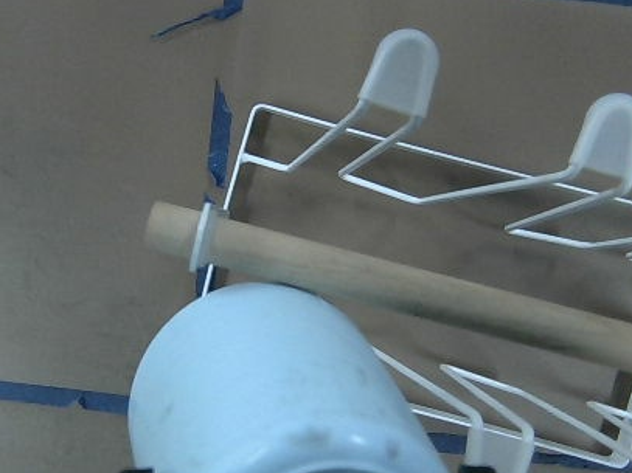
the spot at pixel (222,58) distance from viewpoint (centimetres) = 36.7
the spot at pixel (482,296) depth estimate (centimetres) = 20.2
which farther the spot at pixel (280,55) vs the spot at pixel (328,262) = spot at pixel (280,55)
